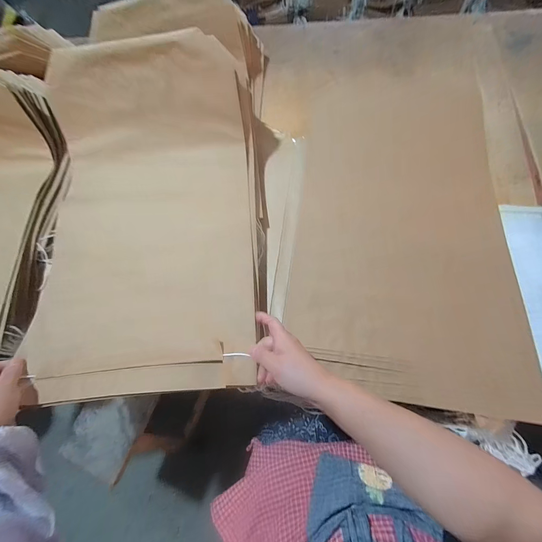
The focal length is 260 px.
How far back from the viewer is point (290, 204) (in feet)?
1.75

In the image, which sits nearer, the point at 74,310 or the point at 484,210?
the point at 74,310

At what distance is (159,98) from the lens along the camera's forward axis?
1.574ft

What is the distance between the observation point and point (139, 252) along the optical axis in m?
0.48

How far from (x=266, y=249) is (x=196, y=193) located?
0.18 m

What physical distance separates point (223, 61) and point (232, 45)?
0.25 metres

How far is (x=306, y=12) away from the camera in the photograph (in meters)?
1.70

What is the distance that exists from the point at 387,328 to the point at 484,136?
0.52m

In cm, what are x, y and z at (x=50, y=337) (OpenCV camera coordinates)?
(-35.5, 10.7, 41.2)

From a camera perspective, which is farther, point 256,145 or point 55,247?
point 256,145

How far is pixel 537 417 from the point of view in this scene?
353 mm

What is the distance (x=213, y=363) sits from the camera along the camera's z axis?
36.2cm

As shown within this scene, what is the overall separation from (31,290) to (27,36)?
59.7 centimetres

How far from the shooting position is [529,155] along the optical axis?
54.3cm

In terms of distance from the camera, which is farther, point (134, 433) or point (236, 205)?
point (134, 433)

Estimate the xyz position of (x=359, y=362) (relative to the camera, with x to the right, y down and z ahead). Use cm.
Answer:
(13.5, 14.0, 38.9)

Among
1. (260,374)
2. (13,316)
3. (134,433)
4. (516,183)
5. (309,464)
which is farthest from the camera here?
(134,433)

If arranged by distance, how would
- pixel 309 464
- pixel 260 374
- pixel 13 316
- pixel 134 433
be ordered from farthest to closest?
pixel 134 433 → pixel 13 316 → pixel 309 464 → pixel 260 374

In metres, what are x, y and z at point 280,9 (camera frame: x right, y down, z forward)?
(0.061, -1.713, 1.671)

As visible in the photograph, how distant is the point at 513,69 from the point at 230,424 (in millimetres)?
1415

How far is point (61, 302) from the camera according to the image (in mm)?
442

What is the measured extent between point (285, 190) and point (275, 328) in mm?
318

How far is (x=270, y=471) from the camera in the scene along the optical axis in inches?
16.68
